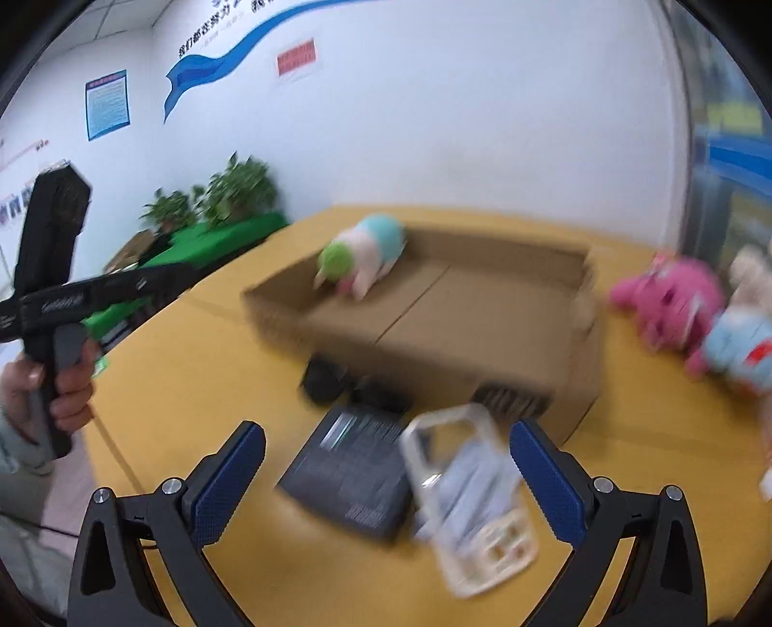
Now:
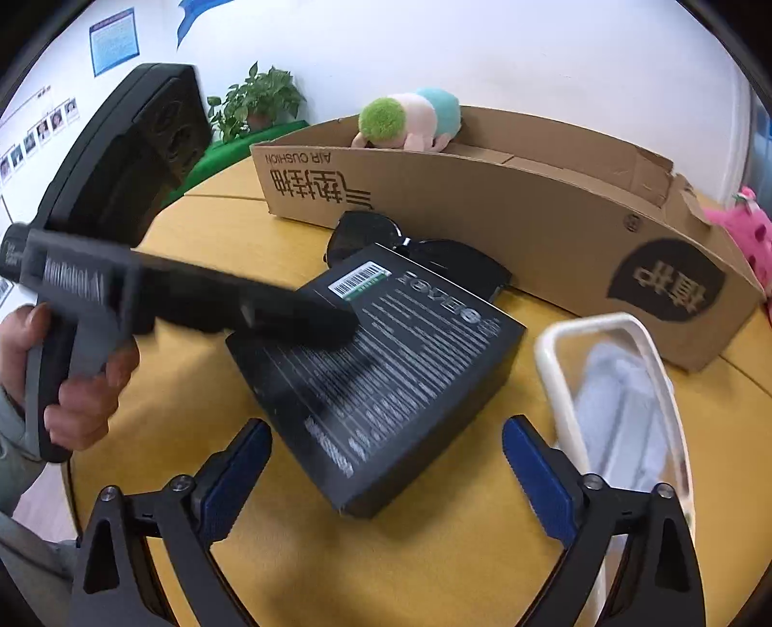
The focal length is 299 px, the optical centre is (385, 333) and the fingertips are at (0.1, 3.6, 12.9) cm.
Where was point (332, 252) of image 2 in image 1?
[302, 388]
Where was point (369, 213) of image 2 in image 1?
[328, 355]
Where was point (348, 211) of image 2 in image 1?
[313, 353]
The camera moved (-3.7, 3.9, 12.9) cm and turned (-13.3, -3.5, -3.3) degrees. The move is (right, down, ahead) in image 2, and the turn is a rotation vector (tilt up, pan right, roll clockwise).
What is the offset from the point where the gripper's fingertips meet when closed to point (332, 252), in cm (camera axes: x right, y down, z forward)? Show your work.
In image 1: (302, 388)
Lens distortion: too large to triangulate
Depth: about 21.3 cm
Right of the camera: about -4.0 cm
Down from the camera: about -6.0 cm
Offset = (right, down, depth) - fingertips = (-4.0, -6.0, 21.3) - (0.1, 3.6, 12.9) = (-4.1, -9.6, 8.4) cm
Between the fingers? no
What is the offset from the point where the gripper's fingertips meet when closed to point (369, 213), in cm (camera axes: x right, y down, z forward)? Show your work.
In image 1: (328, 355)
Lens distortion: too large to triangulate
Depth: about 21.1 cm
Right of the camera: about -1.2 cm
Down from the camera: about -9.0 cm
Offset = (right, down, depth) - fingertips = (-1.2, -9.0, 21.1) - (0.1, 3.6, 12.9) = (-1.3, -12.6, 8.2) cm
Between the fingers? no
